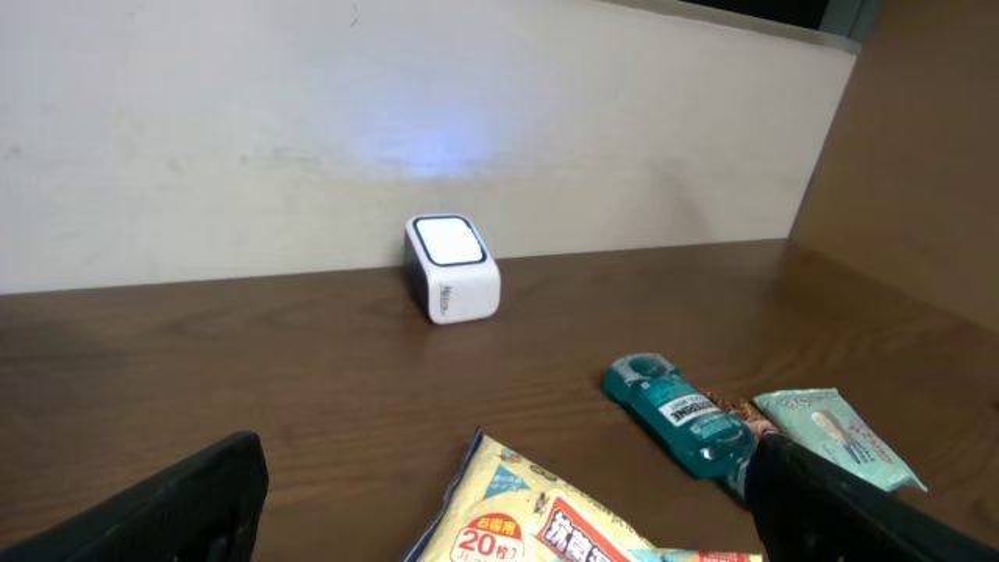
The left/right gap between the gripper fingers and the snack bag located at (515, 515) measures 0.8 cm to the right.
Moving straight along its axis, the tool tip reaches the level of the snack bag located at (515, 515) after 13.3 cm.
To face the snack bag located at (515, 515) head-on, the arm should shift in its camera frame down.
